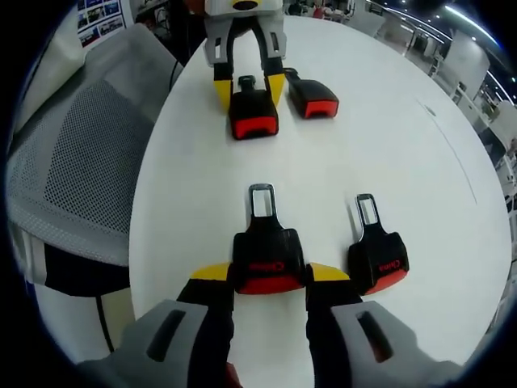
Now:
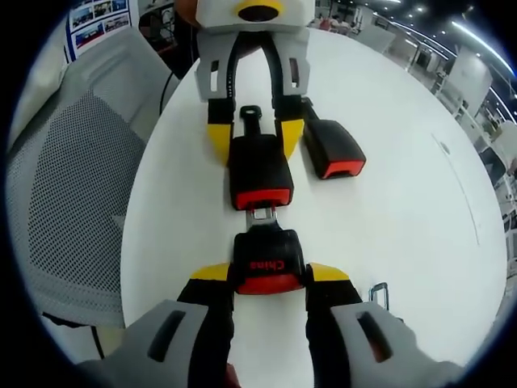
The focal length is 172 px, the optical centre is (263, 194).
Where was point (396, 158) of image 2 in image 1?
[376, 110]
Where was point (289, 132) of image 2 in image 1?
[275, 83]
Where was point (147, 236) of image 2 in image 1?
[161, 170]
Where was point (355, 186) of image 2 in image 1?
[331, 125]
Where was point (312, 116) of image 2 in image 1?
[295, 78]
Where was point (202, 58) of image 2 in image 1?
[208, 37]
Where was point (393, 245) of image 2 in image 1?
[376, 171]
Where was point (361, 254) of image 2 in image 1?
[344, 173]
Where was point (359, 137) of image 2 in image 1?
[339, 94]
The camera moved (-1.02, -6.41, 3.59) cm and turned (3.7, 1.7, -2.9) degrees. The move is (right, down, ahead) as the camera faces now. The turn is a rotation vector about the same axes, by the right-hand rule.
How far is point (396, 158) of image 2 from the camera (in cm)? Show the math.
In image 1: (376, 110)
Lens distortion: too large to triangulate
Estimated depth ~ 20.3 cm
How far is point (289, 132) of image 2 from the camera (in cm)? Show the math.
In image 1: (275, 83)
Lens distortion: too large to triangulate
Estimated depth ~ 15.2 cm
